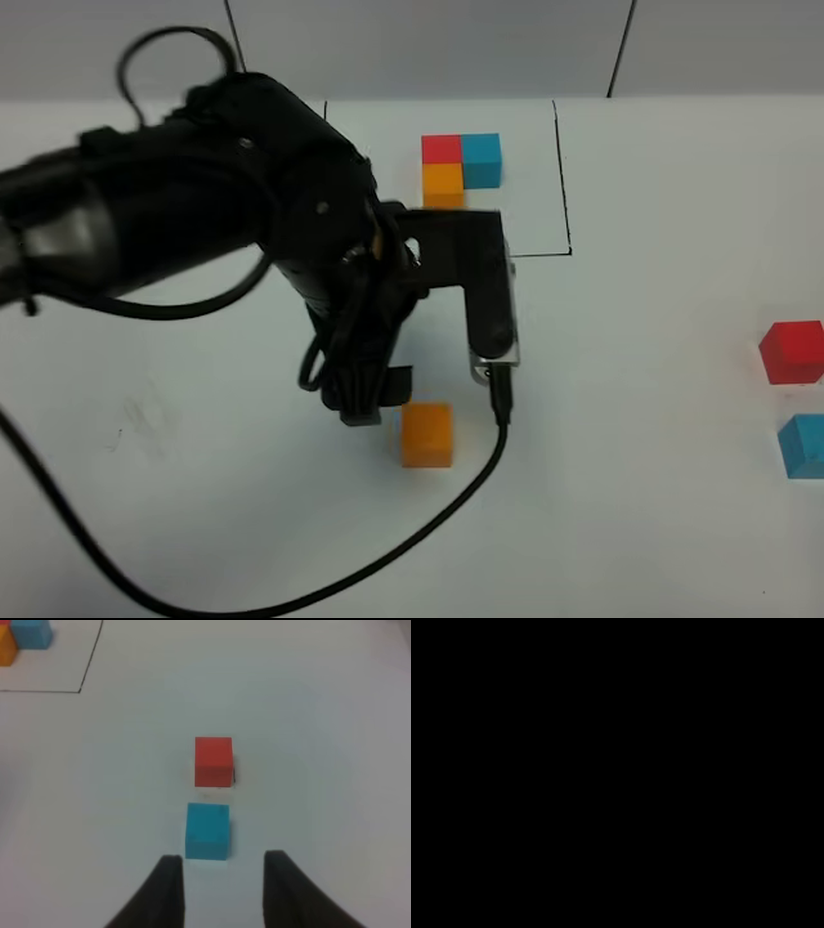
Q: Need depth of the blue cube at (206,830) from the camera. Use cm. Answer in JSON.
A: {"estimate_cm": 33.2}
Q: Quick one: the template at (26,635) or the red cube at (213,762), which is farther out from the camera? Answer in JSON.
A: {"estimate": "template"}
Q: What depth would a depth sensor at the camera report for pixel (55,775) (cm)? Answer in JSON.
A: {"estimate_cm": 40.5}
Q: Say whether pixel (251,892) is located less than 20 centimetres from the camera that shot this. Answer in JSON.
A: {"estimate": false}
Q: In this image, is pixel (232,696) over 80 centimetres away from the camera? Answer in JSON.
A: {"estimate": false}
Q: Tell me which of pixel (72,895) and pixel (376,690) is more distant from the lens. Answer in JSON.
A: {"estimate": "pixel (376,690)"}
